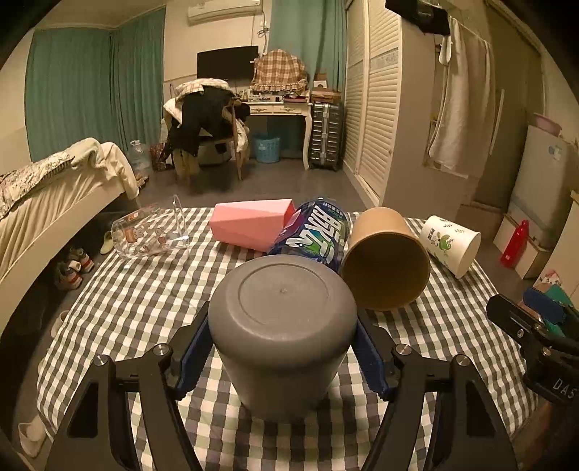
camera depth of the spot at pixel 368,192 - 1500 millimeters.
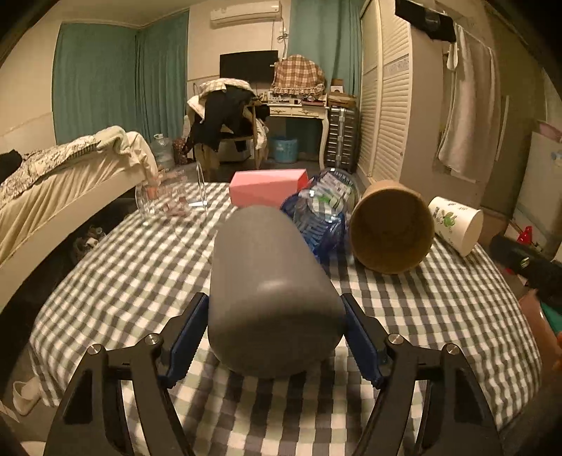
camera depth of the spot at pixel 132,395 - 90 millimeters.
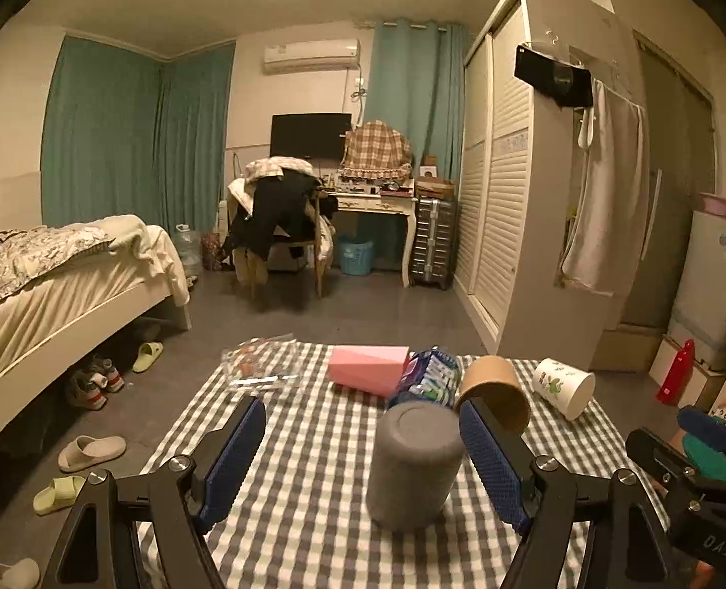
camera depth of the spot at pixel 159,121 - 2543 millimeters.
